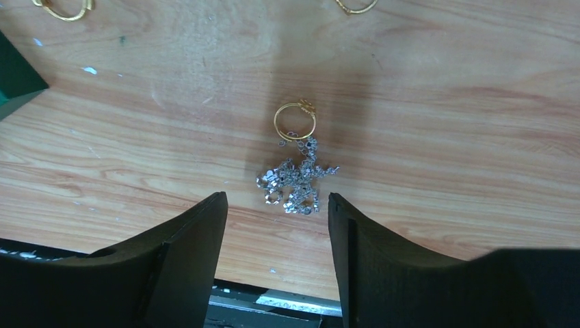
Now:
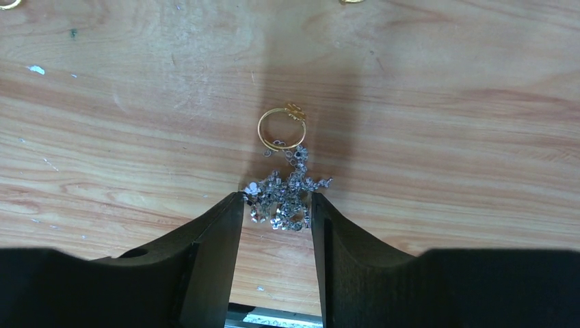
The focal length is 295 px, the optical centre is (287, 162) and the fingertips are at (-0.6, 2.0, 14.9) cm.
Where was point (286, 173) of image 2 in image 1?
[298, 161]
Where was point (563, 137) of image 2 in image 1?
[544, 130]
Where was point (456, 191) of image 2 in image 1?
[450, 180]
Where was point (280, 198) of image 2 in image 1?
[292, 184]
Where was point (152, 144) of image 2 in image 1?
[182, 135]
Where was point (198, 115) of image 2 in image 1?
[222, 109]
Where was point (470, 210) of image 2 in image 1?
[464, 197]
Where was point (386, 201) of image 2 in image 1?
[386, 188]
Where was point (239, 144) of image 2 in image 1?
[257, 135]
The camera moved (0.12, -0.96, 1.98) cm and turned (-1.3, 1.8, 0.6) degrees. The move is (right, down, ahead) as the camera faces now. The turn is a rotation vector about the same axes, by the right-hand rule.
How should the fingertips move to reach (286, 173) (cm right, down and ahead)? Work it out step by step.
Match in image 1: (298, 161)
Lens distortion: small
Without the rotation = (298, 161) rotated by (1.3, -1.8, -0.6) degrees = (289, 154)
Parallax in y = 154 − 173 = -19 px
Pixels from centre = 154 − 162 = -8 px
Depth = (focal length × move down − pixels from centre × move ahead) ÷ parallax = (295 × (-0.96) − (-8) × 1.98) ÷ (-19) = (-283.2 − (-15.84)) ÷ (-19) = -267.36 ÷ (-19) = 14.1 cm
Right of the camera = (x − centre x) × depth ÷ focal length = (286 − 287) × 14.1 ÷ 295 = 0.0 cm
Down from the camera = (y − centre y) × depth ÷ focal length = (173 − 162) × 14.1 ÷ 295 = 0.5 cm
Offset = (right, down, depth) − fingertips = (0.0, 0.5, 14.1) − (-0.6, 2.0, 14.9) = (0.6, -1.5, -0.8) cm
Between the fingers? maybe
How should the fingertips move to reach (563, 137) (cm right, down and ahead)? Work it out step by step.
Match in image 1: (544, 130)
Lens distortion: small
Without the rotation = (544, 130) rotated by (1.3, -1.8, -0.6) degrees = (528, 122)
Parallax in x = 528 − 563 = -35 px
Pixels from centre = 528 − 287 = 241 px
Depth = (focal length × move right − pixels from centre × move ahead) ÷ parallax = (295 × 0.12 − 241 × 1.98) ÷ (-35) = (35.4 − 477.18) ÷ (-35) = -441.78 ÷ (-35) = 12.6 cm
Right of the camera = (x − centre x) × depth ÷ focal length = (563 − 287) × 12.6 ÷ 295 = 11.8 cm
Down from the camera = (y − centre y) × depth ÷ focal length = (137 − 162) × 12.6 ÷ 295 = -1.1 cm
Offset = (right, down, depth) − fingertips = (11.8, -1.1, 12.6) − (-0.6, 2.0, 14.9) = (12.4, -3.1, -2.3) cm
Between the fingers? no
